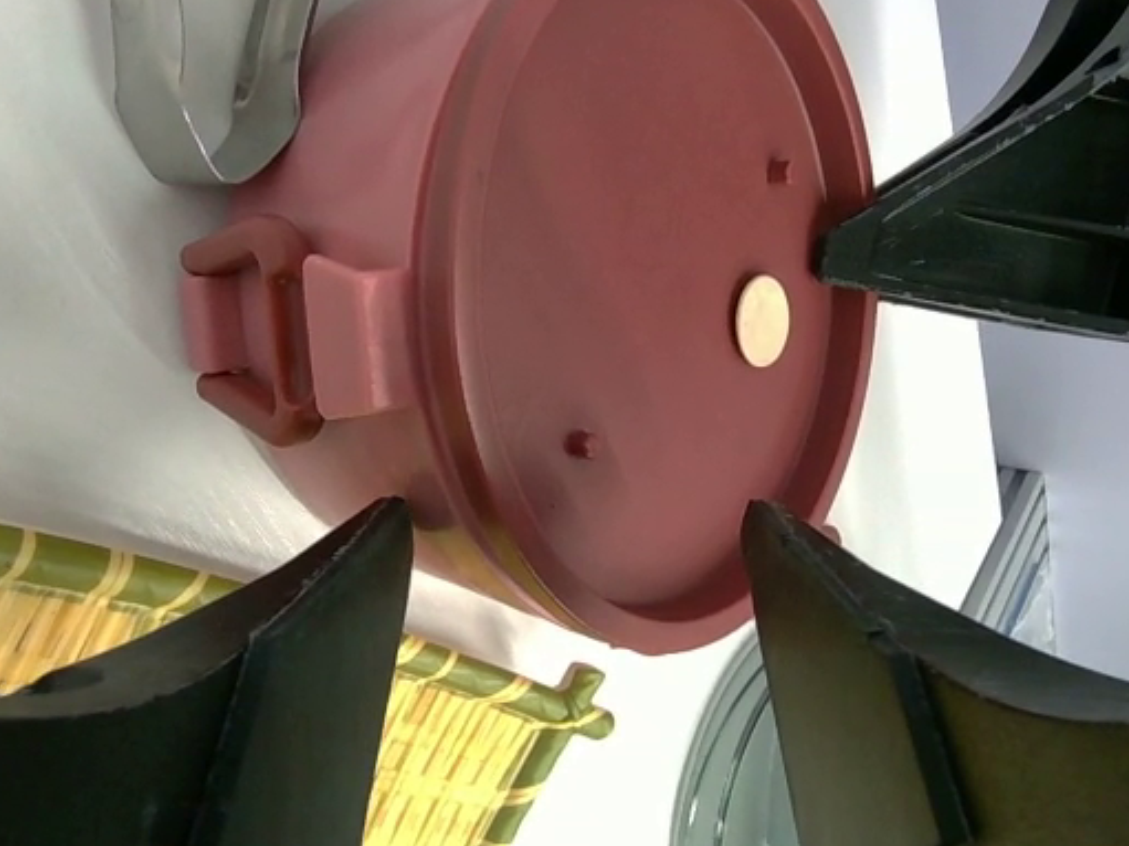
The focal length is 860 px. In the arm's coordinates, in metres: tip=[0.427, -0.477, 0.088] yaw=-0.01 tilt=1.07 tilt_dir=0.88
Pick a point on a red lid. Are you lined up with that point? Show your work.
Red lid: at (646, 142)
Spot straight below the gripper: (566, 518)
Error right in the picture ≈ 0.021 m
Error up in the picture ≈ 0.068 m
Picture right, in the arm's axes = (cos(yaw), sin(yaw)) = (cos(-0.01), sin(-0.01)) = (1.000, -0.010)
Picture up, in the arm's axes = (-sin(yaw), cos(yaw)) = (0.010, 1.000)
Move = error right × picture right + error up × picture up = 0.021 × (1.000, -0.010) + 0.068 × (0.010, 1.000) = (0.022, 0.068) m
Goal = tip + move = (0.427, -0.477) + (0.022, 0.068) = (0.449, -0.409) m
Distance to move = √(0.022² + 0.068²) = 0.071 m
Lined up (within 0.02 m)? 0.071 ≥ 0.02, so no
